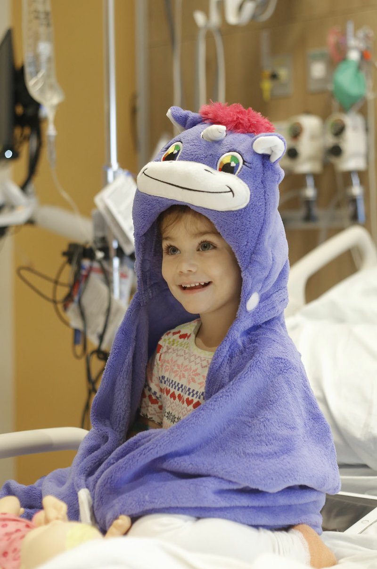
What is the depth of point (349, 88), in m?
2.213
